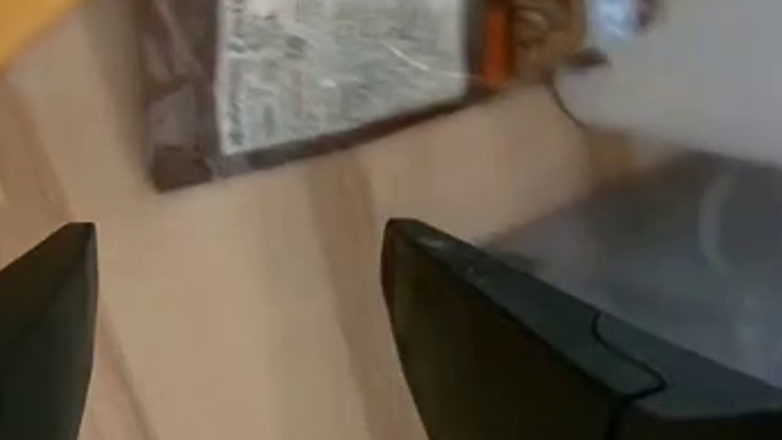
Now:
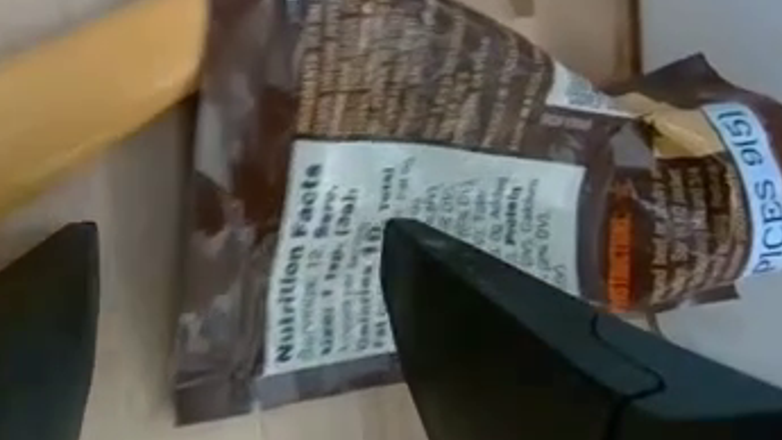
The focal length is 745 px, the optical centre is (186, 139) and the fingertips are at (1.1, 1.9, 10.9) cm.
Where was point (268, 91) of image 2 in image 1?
out of view
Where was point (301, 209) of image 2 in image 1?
[233, 30]
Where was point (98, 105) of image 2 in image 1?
out of view
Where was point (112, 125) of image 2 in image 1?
out of view
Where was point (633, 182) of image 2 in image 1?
out of view
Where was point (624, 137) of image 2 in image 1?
out of view
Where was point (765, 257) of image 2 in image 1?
[605, 27]
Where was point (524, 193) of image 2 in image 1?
out of view
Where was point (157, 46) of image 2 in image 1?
out of view
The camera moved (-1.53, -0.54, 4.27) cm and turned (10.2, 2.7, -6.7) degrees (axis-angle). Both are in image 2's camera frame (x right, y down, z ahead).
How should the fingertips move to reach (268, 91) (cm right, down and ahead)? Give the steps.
Same point in image 1: out of view, so can't triangulate
Depth by eye: about 11.7 cm
Right of the camera = (x - centre x) * depth / focal length = (268 - 186) * 11.7 / 745 = 1.3 cm
Down from the camera = (y - centre y) * depth / focal length = (91 - 139) * 11.7 / 745 = -0.8 cm
From the fingertips = (right, down, depth) - fingertips = (1.3, -0.8, 11.7) - (1.1, 1.9, 10.9) = (0.2, -2.7, 0.8) cm
Between the fingers? no
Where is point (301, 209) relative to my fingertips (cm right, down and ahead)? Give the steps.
Same point in image 1: (233, 30)
Lens distortion: small
Corrected for the turn = (233, 30) rotated by (-10.2, -2.7, 6.7) degrees = (202, 167)
Disparity in x = 202 - 301 = -99 px
Pixels from centre = 202 - 186 = 16 px
Depth = (focal length * move right - pixels from centre * move ahead) / disparity = (745 * (-1.53) - 16 * 4.27) / (-99) = (-1139.85 - 68.32) / (-99) = -1208.17 / (-99) = 12.2 cm
Right of the camera = (x - centre x) * depth / focal length = (301 - 186) * 12.2 / 745 = 1.9 cm
Down from the camera = (y - centre y) * depth / focal length = (209 - 139) * 12.2 / 745 = 1.1 cm
From the fingertips = (right, down, depth) - fingertips = (1.9, 1.1, 12.2) - (1.1, 1.9, 10.9) = (0.8, -0.8, 1.3) cm
Between the fingers? maybe
